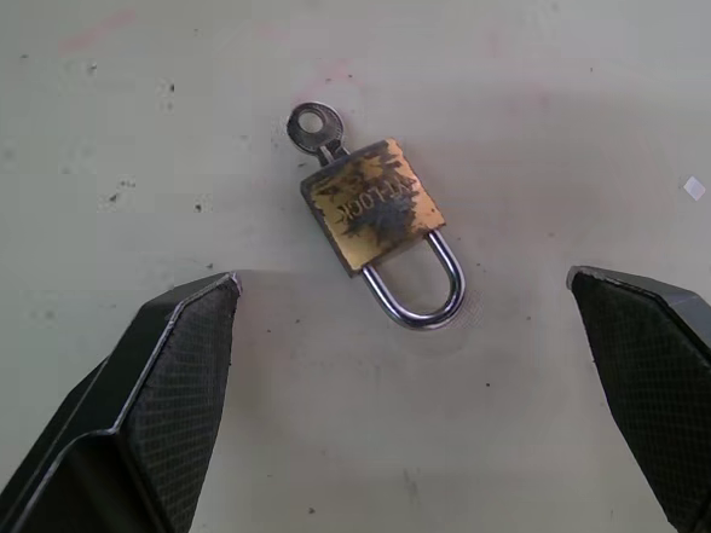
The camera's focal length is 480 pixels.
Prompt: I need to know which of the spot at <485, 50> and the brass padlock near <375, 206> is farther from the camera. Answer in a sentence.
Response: The spot at <485, 50>, it's more distant.

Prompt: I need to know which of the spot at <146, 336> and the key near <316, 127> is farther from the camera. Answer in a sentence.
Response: The key near <316, 127>, it's more distant.

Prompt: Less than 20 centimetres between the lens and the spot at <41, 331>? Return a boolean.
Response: true

